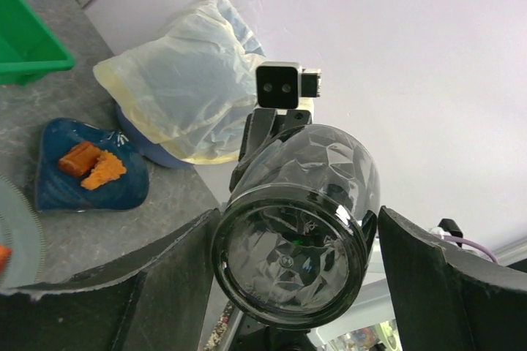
Looking down the gripper's axis, how far ahead of the tips is the blue dish near (121, 195)? No need to be exact. Tell me briefly.
Looks like 206 millimeters.
How far ahead along the tool axis is the teal plate near (15, 229) from the TCP? No need to be exact. Tell me briefly.
Roughly 89 millimeters ahead of the tips.
Which way to the teal plate near (15, 229) from the tool tip, left or right? Tell me briefly.
Hmm, left.
